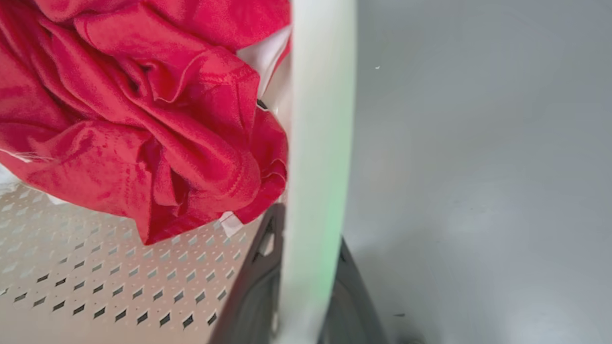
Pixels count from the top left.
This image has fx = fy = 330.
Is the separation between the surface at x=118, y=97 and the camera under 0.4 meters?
Yes.
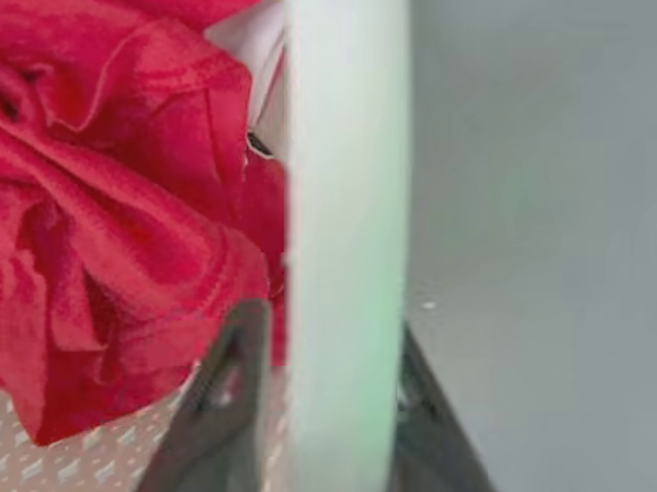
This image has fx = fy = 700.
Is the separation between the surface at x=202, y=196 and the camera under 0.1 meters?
No.
